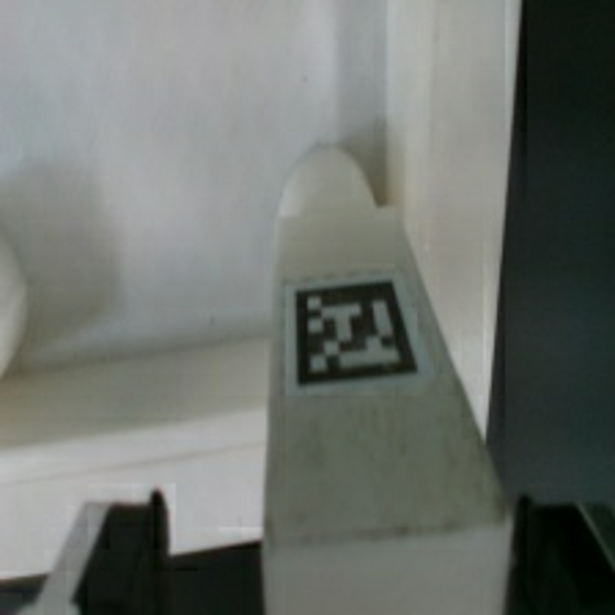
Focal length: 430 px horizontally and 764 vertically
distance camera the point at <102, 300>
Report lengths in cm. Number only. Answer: 14.4
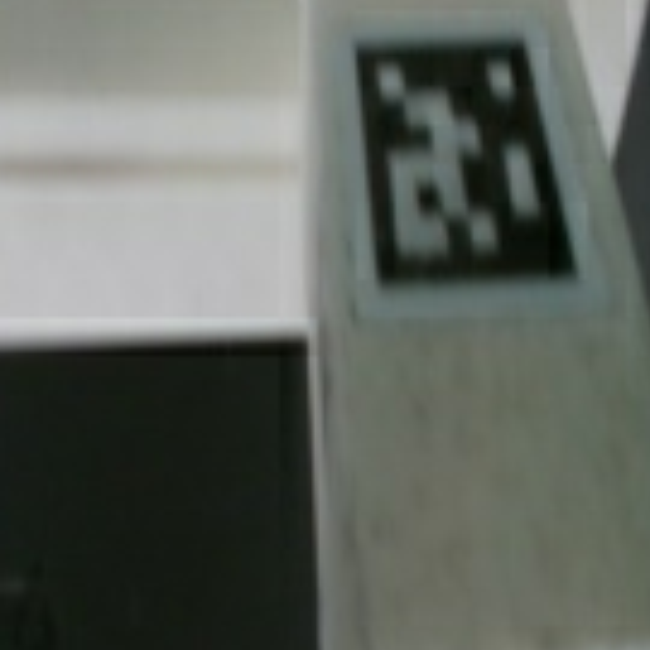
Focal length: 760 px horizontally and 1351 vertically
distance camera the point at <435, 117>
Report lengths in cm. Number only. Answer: 8.0
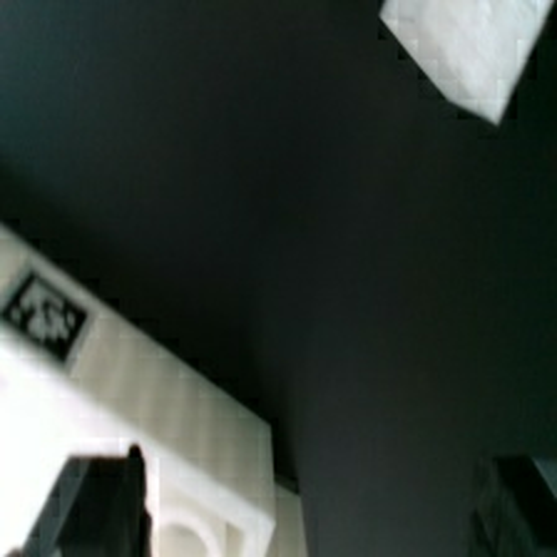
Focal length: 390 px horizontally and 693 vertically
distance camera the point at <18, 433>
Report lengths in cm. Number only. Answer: 15.0
